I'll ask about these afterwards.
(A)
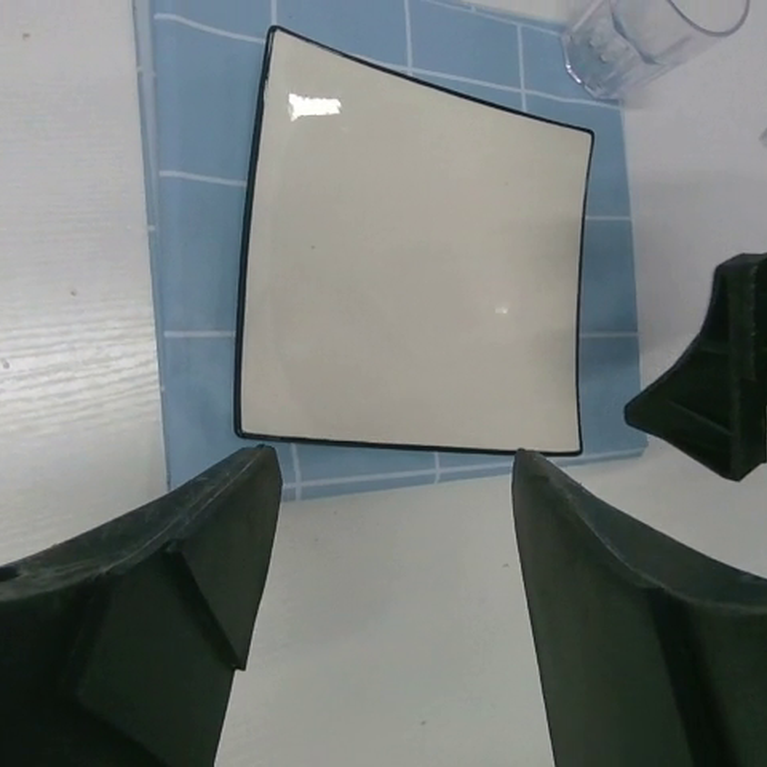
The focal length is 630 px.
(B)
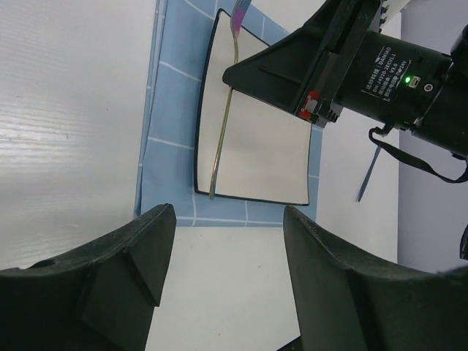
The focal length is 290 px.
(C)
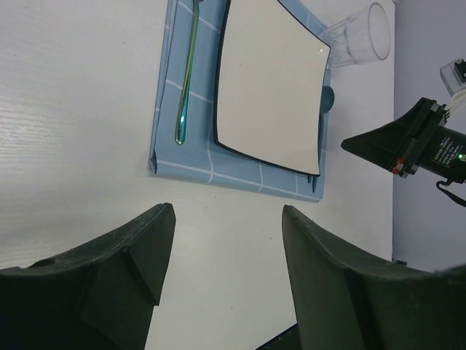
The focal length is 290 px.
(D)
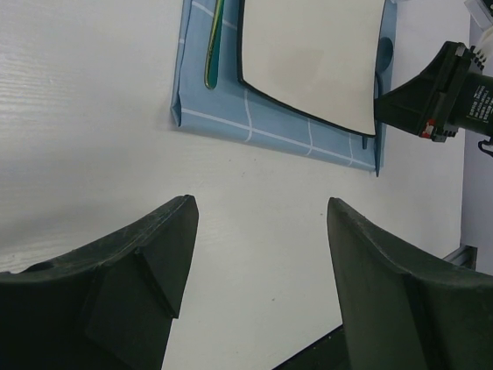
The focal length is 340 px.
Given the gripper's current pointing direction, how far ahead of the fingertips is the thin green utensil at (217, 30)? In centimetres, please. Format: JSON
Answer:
{"value_cm": 16.3}
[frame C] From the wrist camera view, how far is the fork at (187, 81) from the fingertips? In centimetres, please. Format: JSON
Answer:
{"value_cm": 18.5}
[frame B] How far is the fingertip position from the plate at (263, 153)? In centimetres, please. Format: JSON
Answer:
{"value_cm": 25.2}
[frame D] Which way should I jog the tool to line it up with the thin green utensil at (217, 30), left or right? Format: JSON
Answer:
{"value": "left"}
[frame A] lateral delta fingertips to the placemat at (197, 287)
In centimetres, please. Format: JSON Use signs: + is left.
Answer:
{"left_cm": 10.9}
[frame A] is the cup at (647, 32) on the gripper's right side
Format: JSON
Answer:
{"value": true}
